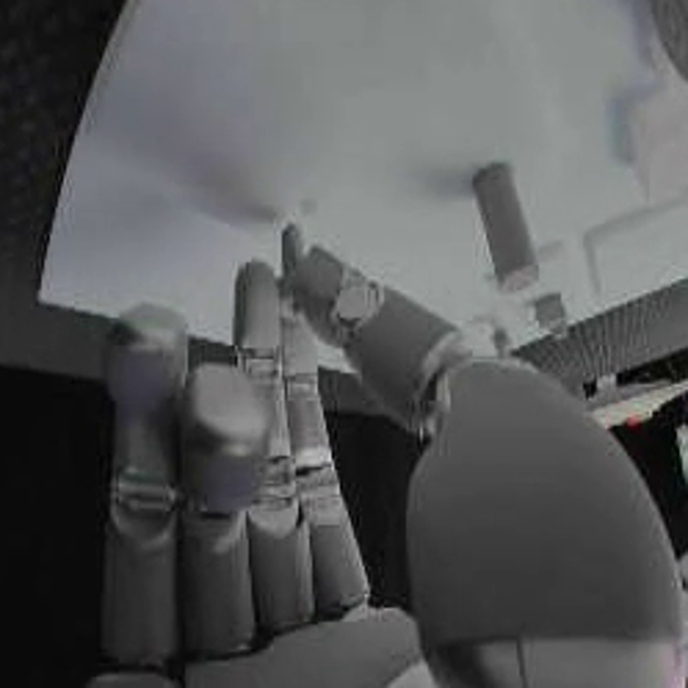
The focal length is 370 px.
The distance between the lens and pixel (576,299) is 27.2 cm.
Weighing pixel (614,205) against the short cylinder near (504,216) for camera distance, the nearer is the short cylinder near (504,216).
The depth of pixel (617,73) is 10.1 cm.
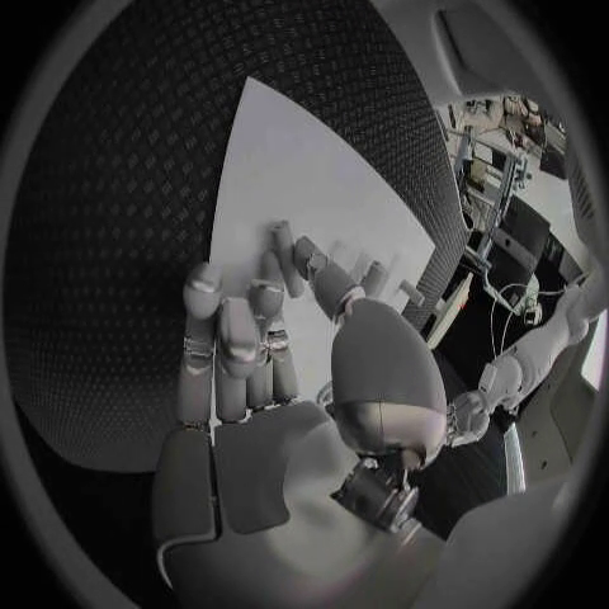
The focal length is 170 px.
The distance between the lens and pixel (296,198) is 11.8 cm.
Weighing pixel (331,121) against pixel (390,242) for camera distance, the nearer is pixel (331,121).
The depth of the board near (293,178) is 10.9 cm.
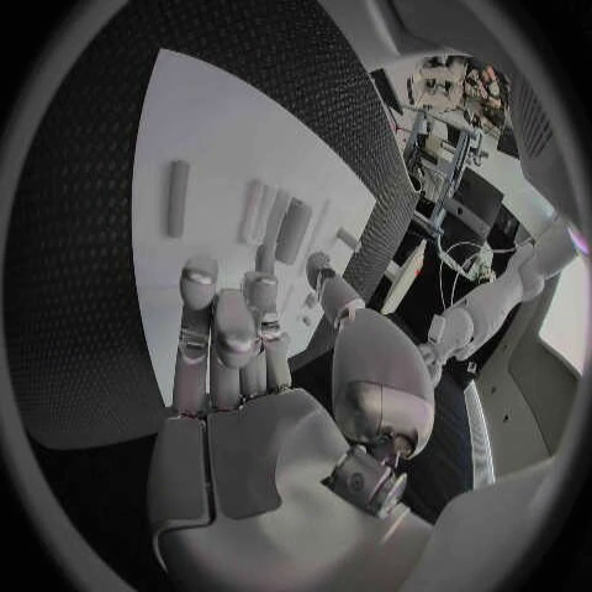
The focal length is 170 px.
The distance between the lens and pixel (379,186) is 29.7 cm.
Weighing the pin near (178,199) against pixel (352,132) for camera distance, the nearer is the pin near (178,199).
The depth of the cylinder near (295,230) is 17.8 cm.
